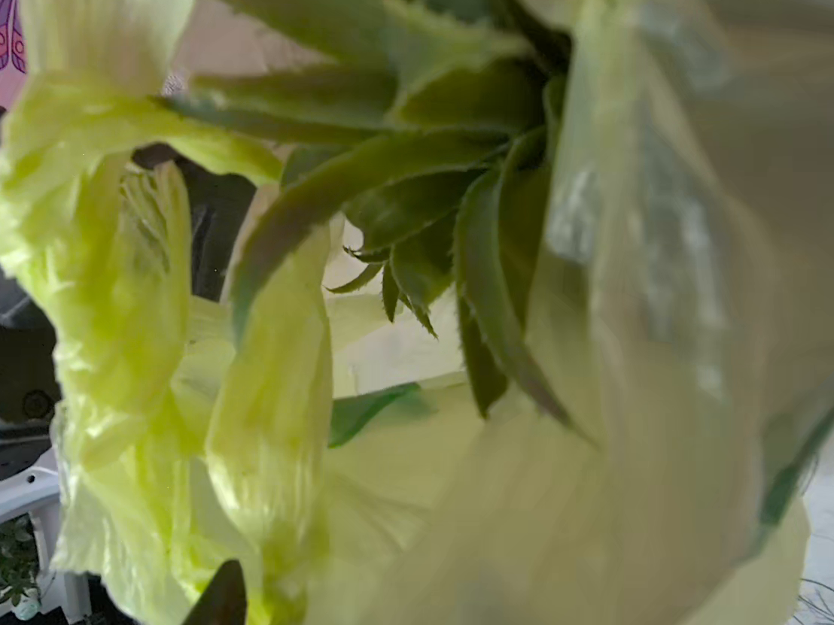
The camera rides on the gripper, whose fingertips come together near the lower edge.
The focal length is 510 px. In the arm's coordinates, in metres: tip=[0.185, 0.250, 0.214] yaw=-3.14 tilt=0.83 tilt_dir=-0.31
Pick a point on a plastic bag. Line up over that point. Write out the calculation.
Plastic bag: pixel (491, 571)
Going straight down, the gripper lands at: (349, 591)
Offset right in the image ≈ 0.026 m
Offset up in the image ≈ 0.018 m
Image right, in the arm's axes = (cos(yaw), sin(yaw)) = (cos(-3.14), sin(-3.14)) = (-1.000, -0.002)
Image up, in the arm's axes = (-sin(yaw), cos(yaw)) = (0.002, -1.000)
Move = offset right × image right + offset up × image up = 0.026 × (-1.000, -0.002) + 0.018 × (0.002, -1.000) = (-0.026, -0.018) m
Goal = tip + move = (0.185, 0.250) + (-0.026, -0.018) = (0.159, 0.232) m
Length of the move = √((-0.026)² + (-0.018)²) = 0.032 m
Lined up to begin with (within 0.02 m)? 0.032 ≥ 0.02, so no
